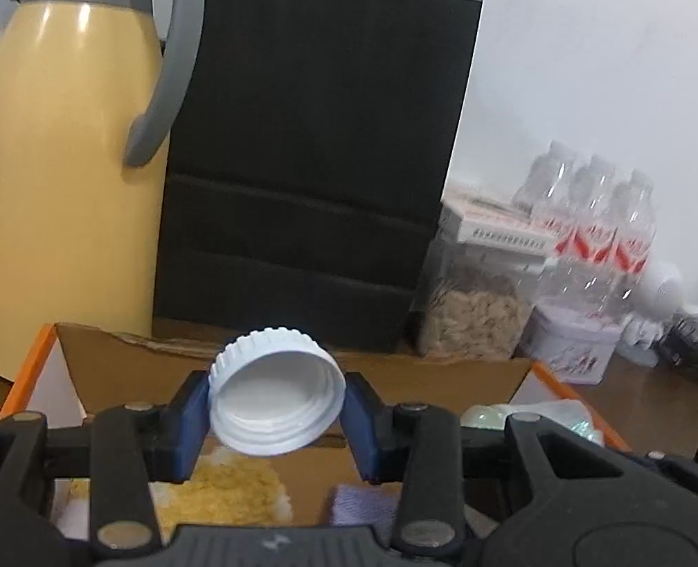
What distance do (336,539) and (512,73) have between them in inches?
21.84

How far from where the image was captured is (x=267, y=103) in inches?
15.73

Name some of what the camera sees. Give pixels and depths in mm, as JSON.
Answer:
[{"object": "yellow thermos jug", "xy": [73, 155], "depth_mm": 253}, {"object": "open cardboard box", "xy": [427, 380], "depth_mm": 338}, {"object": "white screw cap", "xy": [277, 395], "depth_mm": 151}, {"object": "black paper bag", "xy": [316, 140], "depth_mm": 413}]

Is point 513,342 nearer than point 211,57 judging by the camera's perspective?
No

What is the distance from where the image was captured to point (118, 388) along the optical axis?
0.280m

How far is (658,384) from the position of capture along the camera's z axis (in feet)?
1.795

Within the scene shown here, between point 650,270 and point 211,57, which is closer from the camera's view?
point 211,57

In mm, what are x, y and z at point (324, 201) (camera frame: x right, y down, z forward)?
(-20, -68, 431)

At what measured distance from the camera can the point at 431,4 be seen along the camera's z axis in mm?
374

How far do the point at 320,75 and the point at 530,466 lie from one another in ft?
1.232

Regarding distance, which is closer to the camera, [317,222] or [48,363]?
[48,363]

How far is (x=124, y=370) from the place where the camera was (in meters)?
0.276

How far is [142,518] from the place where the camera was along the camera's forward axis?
62 mm

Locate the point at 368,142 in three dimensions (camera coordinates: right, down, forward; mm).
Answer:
(17, -115, 415)

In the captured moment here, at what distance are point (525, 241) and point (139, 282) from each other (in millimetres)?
303

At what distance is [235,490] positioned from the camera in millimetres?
211

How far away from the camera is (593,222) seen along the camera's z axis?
0.543m

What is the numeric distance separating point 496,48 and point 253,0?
0.900ft
